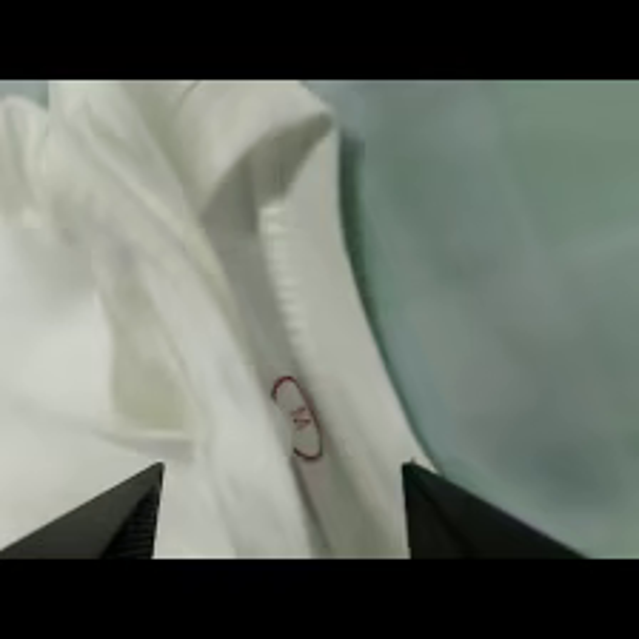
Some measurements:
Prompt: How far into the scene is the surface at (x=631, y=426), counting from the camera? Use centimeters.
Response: Approx. 14.4 cm

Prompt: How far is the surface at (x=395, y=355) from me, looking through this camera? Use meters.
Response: Approx. 0.182 m

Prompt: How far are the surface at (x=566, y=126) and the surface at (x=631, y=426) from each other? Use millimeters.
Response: Approx. 66 mm

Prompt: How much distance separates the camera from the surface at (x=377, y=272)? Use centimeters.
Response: Approx. 17.7 cm

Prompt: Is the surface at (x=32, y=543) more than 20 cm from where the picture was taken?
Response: No

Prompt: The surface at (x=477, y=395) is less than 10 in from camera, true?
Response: Yes

